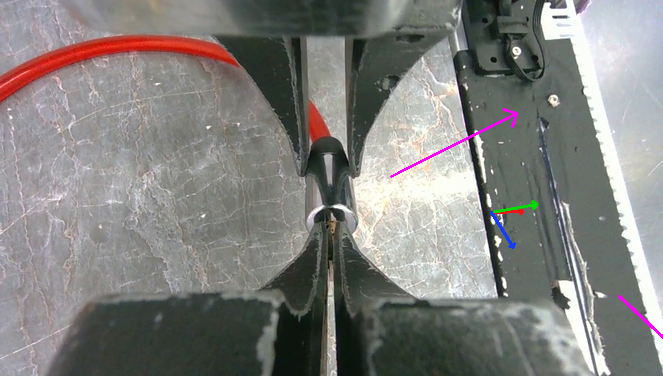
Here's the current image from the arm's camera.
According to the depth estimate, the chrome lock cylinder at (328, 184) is 15.7 centimeters from the camera.
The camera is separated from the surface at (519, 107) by 29.9 centimeters.
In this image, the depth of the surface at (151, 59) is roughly 28.2 centimeters.
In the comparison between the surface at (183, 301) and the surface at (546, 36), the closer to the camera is the surface at (183, 301).
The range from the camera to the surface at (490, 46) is 30.2 centimeters.
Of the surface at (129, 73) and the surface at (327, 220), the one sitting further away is the surface at (129, 73).
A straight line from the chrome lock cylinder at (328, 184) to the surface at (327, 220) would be 1.7 centimeters long.
